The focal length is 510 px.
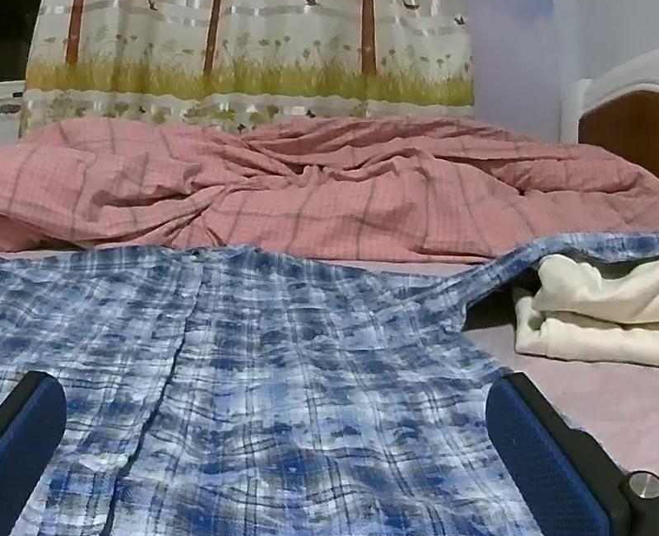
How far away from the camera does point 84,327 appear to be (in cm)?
44.8

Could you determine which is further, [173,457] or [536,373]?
[536,373]

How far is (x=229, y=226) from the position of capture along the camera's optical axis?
0.858 metres

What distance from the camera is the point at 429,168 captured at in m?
0.888

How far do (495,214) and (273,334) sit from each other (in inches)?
21.90

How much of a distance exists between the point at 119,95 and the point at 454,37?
3.343ft

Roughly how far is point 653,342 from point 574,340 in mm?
80

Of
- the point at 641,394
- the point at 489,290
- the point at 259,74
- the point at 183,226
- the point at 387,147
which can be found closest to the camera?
the point at 641,394

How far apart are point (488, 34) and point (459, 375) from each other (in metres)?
1.470

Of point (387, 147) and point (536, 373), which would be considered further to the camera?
point (387, 147)

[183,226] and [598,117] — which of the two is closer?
[183,226]

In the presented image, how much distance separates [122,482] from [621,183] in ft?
3.448

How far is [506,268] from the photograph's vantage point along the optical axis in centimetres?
49.5

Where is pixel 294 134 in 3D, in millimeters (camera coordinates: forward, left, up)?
(1066, 73, 287)

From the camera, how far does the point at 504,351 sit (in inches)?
17.99

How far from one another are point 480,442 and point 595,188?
85.7 cm

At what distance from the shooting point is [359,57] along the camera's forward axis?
4.664ft

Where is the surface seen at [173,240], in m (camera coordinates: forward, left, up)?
(0.840, 0.268, 0.045)

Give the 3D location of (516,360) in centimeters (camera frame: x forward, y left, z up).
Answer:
(43.6, -17.1, -8.5)

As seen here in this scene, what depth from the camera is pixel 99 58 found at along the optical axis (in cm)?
119.3

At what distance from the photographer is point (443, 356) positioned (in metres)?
0.426

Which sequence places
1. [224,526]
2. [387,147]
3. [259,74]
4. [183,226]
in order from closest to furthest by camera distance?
[224,526], [183,226], [387,147], [259,74]

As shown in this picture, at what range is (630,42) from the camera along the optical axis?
1.281m
